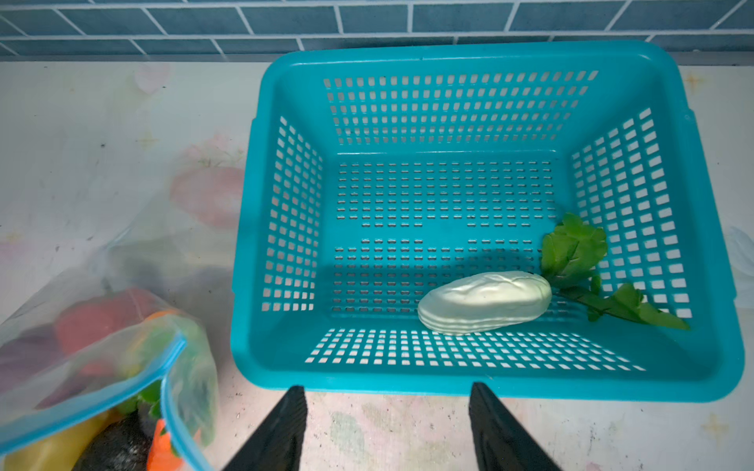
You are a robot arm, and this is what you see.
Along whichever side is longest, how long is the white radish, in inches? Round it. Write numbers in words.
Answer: five inches
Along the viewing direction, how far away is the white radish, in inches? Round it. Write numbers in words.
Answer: nine inches
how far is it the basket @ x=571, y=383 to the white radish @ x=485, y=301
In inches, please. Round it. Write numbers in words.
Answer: three inches
